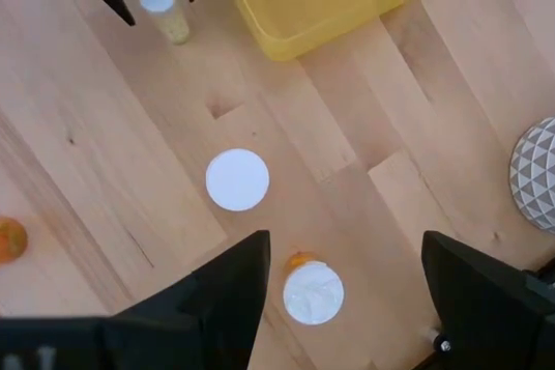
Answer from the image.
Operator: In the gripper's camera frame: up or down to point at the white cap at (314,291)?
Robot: down
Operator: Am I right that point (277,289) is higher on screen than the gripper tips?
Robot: no
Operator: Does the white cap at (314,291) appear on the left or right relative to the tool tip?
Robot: left
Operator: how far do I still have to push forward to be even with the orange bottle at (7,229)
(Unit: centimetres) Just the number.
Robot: 13
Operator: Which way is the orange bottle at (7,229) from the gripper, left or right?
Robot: left
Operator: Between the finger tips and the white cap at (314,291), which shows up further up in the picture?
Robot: the finger tips
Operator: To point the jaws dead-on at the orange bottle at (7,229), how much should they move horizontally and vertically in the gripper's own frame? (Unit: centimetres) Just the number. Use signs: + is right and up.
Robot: [-26, -7]
